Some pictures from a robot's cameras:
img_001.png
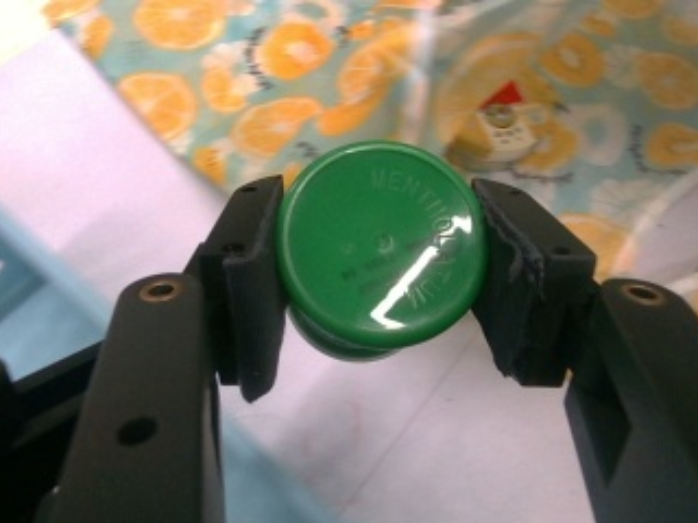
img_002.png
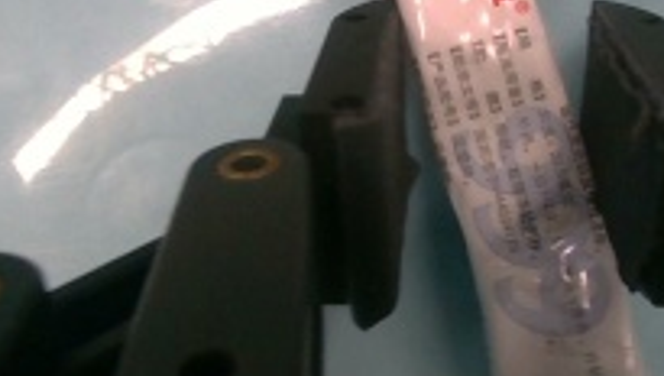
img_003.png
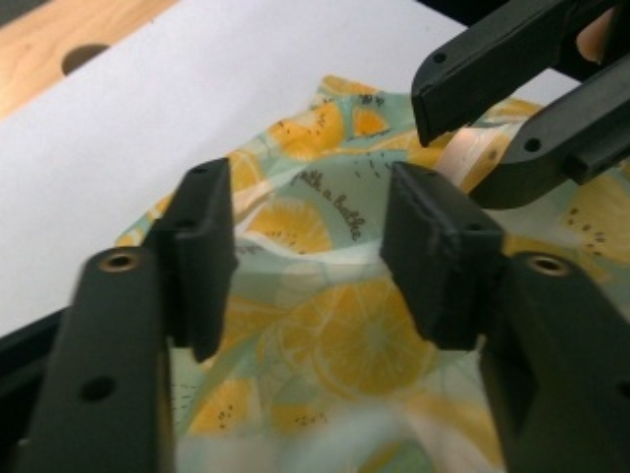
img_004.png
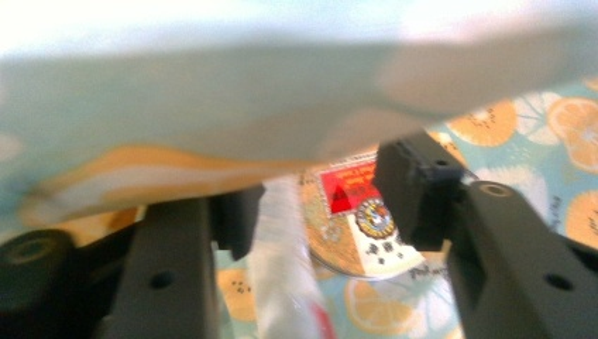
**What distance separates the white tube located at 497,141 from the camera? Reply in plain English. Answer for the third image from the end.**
Roughly 90 mm.

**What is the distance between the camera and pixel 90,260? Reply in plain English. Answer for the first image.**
Roughly 233 mm.

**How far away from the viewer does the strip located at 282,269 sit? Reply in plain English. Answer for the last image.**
Estimated at 117 mm.

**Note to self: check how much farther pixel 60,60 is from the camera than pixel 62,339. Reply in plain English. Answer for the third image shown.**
268 mm more distance.

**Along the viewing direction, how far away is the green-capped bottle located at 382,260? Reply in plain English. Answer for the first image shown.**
Approximately 80 mm.

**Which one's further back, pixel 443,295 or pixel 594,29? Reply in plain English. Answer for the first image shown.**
Pixel 594,29 sits farther back.

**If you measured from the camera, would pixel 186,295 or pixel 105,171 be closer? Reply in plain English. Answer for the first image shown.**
Pixel 186,295 is nearer the lens.

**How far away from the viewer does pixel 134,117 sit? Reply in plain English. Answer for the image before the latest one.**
Roughly 285 mm.

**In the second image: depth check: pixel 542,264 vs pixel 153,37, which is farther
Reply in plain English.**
Pixel 153,37, it's more distant.

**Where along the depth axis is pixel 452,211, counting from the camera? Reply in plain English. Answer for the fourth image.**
Close to 79 mm.

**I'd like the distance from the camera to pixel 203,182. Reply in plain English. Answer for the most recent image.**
69 mm or so.

